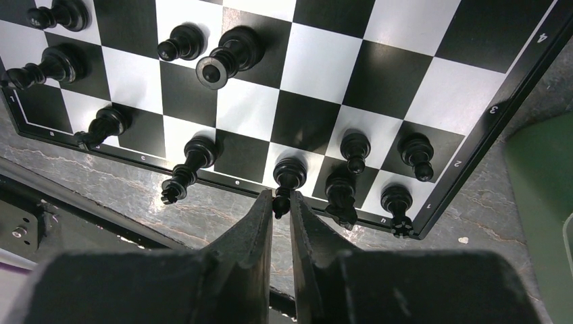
If you swept your gaze across the photo from one side edge to the other, which edge, left or right, should you start from to reach the chessboard seen at (390, 69) as late as possible?
Answer: Left
Swinging the camera left or right would put the chessboard seen at (390, 69) farther from the centre of view. Which is it?
Answer: Left
